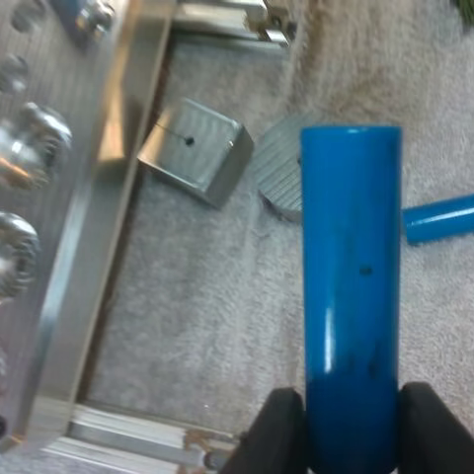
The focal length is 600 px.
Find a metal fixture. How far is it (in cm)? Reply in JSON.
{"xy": [197, 147], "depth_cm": 29.5}
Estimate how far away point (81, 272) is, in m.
0.277
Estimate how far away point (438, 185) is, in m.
0.302
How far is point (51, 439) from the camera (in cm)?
27.7
